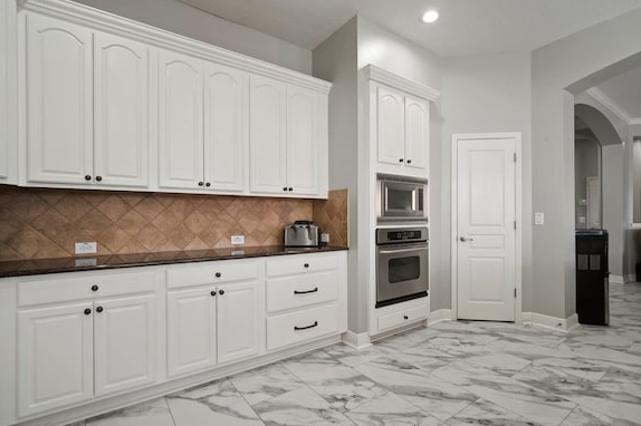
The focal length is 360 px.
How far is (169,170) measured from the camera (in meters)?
2.71

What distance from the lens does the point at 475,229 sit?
4056mm

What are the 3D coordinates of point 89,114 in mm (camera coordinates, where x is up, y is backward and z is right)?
(647, -2403, -1511)

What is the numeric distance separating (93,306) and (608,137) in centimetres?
789

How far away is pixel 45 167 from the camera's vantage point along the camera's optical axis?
7.42 feet

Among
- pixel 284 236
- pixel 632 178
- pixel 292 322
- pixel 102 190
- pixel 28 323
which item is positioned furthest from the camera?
pixel 632 178

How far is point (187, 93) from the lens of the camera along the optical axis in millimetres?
2787

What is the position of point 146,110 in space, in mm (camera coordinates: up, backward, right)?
(733, -2615, -1245)

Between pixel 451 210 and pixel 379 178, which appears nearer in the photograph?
pixel 379 178

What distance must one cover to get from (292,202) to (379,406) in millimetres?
2106

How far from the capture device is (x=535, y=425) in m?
1.96

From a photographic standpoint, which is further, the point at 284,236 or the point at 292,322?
the point at 284,236

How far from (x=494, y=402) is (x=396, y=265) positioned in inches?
59.3

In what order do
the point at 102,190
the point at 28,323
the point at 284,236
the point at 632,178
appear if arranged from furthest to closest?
1. the point at 632,178
2. the point at 284,236
3. the point at 102,190
4. the point at 28,323

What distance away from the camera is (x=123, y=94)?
8.28ft

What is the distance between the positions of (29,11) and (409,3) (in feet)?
9.04

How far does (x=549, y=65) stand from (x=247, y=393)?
170 inches

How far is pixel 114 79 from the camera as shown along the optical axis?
8.18 feet

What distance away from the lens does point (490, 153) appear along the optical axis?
403cm

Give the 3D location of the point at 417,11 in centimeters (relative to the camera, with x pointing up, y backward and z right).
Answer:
(184, -324, 89)

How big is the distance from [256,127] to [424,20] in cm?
190

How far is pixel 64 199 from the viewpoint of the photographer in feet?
8.49
